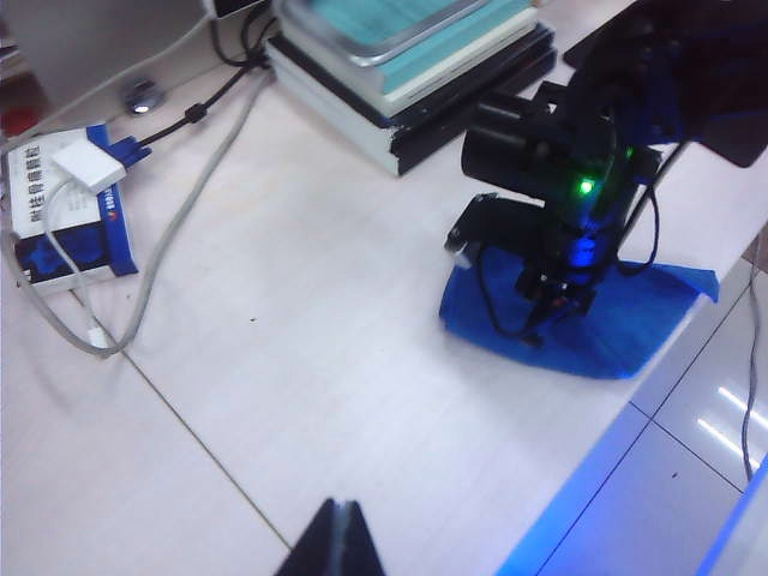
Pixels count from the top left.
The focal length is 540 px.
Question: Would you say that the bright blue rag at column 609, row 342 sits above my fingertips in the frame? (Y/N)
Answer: Y

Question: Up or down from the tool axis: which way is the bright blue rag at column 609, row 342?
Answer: down

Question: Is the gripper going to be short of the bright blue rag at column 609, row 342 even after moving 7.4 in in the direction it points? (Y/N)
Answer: Y

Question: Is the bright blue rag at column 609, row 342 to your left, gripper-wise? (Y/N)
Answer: N

